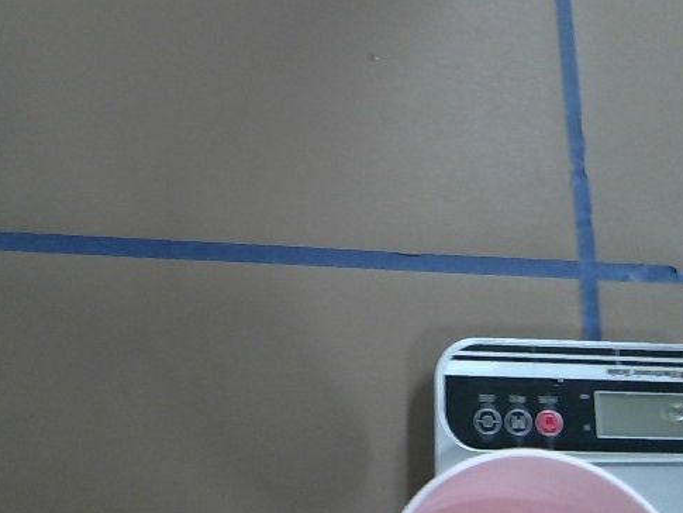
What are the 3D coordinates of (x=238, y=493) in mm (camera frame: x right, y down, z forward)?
(-47, 109, 299)

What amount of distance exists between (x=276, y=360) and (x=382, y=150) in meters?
0.13

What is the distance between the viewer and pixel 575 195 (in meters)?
0.36

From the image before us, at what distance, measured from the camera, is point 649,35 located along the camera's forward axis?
1.296 feet

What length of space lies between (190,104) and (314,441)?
7.34 inches

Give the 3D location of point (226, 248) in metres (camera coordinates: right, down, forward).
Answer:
(-0.058, -0.004, 0.330)

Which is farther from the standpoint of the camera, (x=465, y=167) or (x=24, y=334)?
(x=465, y=167)

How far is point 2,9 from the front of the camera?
35.5cm

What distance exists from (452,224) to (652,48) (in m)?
0.17

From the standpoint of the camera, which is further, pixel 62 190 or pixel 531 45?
pixel 531 45

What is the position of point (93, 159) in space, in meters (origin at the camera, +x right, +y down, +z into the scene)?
(-0.128, -0.050, 0.336)

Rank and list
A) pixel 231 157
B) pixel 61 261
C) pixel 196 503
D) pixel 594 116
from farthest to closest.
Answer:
pixel 594 116, pixel 231 157, pixel 61 261, pixel 196 503

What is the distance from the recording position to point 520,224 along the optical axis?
13.83 inches

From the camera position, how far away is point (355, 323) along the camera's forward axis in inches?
12.86

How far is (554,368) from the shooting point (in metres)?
0.31

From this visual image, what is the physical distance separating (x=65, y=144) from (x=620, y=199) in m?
0.30

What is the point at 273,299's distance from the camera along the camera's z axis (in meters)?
0.33

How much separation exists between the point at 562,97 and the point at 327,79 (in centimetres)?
13.5

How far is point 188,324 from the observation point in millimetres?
318

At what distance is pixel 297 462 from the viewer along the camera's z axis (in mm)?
305

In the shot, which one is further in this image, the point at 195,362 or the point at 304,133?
the point at 304,133

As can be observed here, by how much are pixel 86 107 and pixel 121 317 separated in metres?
0.12

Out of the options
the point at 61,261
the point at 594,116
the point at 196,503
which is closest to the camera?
the point at 196,503
